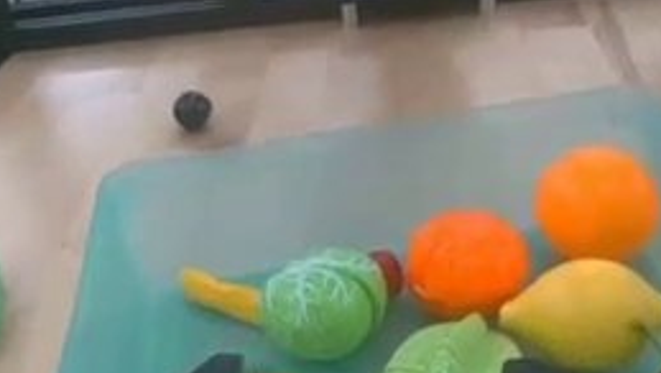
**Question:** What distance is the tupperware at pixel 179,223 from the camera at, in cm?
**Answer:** I'd say 39.3 centimetres.

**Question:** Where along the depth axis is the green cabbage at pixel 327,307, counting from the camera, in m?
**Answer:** 0.331 metres, roughly.

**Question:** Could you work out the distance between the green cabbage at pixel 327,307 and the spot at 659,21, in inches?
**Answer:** Approximately 15.6 inches.

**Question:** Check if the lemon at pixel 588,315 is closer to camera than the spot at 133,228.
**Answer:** yes

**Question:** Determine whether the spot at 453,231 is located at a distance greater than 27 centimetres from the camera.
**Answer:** yes

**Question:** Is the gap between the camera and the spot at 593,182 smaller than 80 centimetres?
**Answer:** yes

